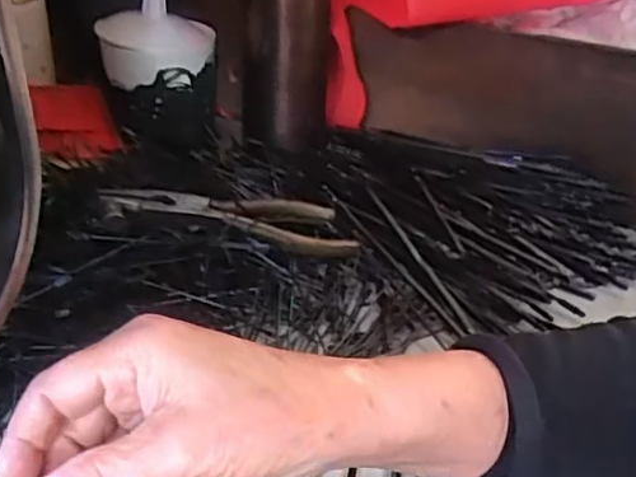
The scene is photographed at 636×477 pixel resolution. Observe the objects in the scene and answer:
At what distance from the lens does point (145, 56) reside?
1.801ft

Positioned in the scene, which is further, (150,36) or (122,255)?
(150,36)

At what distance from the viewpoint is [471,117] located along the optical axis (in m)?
0.606

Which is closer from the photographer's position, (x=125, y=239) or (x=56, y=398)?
(x=56, y=398)

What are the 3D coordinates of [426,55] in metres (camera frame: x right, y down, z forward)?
(0.085, -0.144, 0.605)

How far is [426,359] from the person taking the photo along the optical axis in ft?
0.919

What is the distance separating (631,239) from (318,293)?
0.226 metres

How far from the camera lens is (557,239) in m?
0.483

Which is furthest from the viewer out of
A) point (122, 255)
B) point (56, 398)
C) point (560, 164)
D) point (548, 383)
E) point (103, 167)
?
point (560, 164)

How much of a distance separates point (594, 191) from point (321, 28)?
234mm

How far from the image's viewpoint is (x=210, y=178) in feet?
1.585

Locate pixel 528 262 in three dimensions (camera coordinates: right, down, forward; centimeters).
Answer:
(12.5, 1.5, 44.7)

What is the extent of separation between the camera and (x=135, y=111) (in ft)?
1.865

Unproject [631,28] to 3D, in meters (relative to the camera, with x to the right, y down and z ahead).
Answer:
(0.295, -0.196, 0.733)

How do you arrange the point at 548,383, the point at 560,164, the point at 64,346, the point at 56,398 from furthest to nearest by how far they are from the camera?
the point at 560,164 → the point at 64,346 → the point at 548,383 → the point at 56,398

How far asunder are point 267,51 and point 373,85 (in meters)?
0.092

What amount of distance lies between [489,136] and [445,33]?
8.7 centimetres

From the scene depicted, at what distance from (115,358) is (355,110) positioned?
41.1cm

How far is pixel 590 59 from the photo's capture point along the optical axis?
0.556 metres

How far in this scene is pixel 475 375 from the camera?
0.898 feet

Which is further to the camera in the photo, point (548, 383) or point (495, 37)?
point (495, 37)

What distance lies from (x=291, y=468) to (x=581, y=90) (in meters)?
0.429

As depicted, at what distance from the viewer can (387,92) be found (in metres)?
0.620
